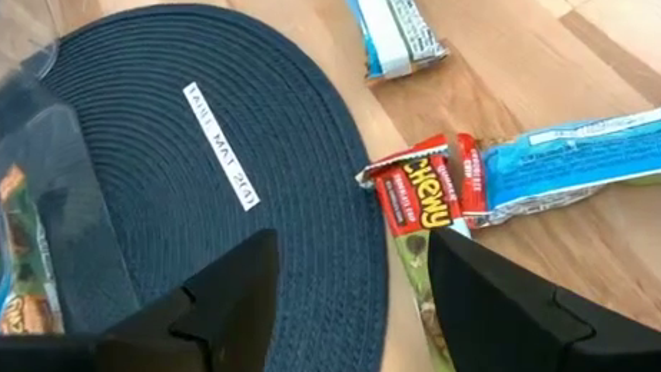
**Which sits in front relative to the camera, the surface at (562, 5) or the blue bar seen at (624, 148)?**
the blue bar seen at (624, 148)

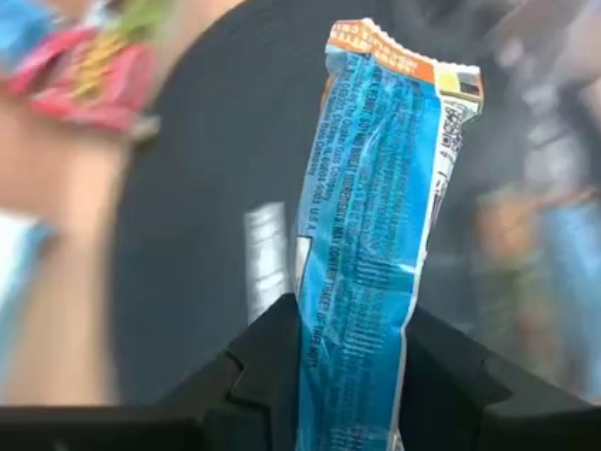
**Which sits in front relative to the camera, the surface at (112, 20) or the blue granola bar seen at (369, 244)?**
the blue granola bar seen at (369, 244)

